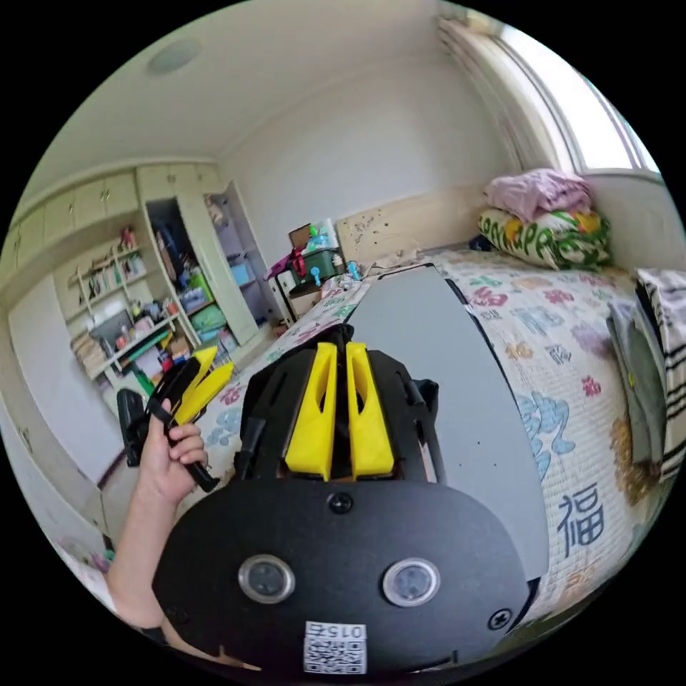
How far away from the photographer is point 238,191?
2477 millimetres

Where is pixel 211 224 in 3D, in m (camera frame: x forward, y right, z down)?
(2.429, -2.091, -1.970)

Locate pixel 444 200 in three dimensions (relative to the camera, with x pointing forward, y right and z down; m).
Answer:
(1.818, 1.190, -1.756)

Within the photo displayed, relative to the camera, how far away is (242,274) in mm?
3069

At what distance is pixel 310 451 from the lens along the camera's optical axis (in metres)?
0.064

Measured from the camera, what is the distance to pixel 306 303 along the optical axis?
2408 millimetres

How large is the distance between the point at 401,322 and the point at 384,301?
0.363 m

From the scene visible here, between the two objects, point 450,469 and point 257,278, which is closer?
point 450,469

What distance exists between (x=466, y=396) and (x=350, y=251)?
2543mm

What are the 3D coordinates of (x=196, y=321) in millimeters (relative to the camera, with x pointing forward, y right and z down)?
(2393, -2062, -389)

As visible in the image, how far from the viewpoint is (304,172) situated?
216.0 centimetres

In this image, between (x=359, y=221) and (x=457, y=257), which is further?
(x=359, y=221)

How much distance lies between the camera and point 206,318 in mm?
2491

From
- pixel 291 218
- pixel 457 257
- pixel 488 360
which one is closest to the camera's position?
pixel 488 360

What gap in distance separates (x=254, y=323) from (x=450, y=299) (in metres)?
3.126

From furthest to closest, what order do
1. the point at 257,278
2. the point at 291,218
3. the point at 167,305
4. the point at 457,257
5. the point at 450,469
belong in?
the point at 257,278, the point at 291,218, the point at 167,305, the point at 457,257, the point at 450,469

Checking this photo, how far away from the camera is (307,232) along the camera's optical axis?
2.532 meters

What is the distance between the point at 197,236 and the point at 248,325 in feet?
5.370

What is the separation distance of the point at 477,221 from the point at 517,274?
1.543m

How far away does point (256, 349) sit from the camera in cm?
301.1

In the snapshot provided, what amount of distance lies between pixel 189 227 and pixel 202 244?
341mm

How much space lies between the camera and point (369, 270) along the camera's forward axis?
6.689ft

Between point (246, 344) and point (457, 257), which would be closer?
point (457, 257)
